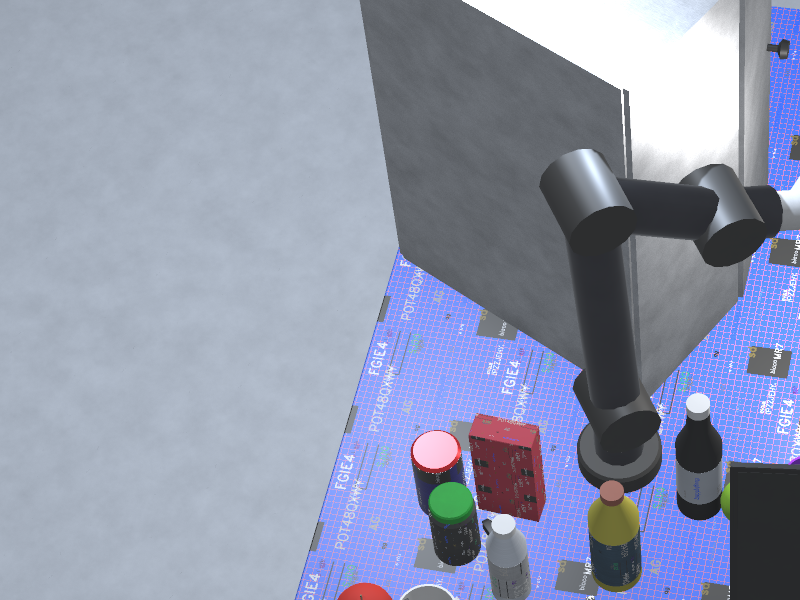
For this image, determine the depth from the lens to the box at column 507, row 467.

Looks like 3.51 m.

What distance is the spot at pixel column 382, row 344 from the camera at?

3.79 m, roughly.

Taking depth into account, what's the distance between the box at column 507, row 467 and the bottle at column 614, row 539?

About 0.18 m, straight-line.

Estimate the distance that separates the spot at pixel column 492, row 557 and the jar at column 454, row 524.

Looks like 0.07 m.

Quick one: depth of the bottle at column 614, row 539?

Approximately 3.42 m.

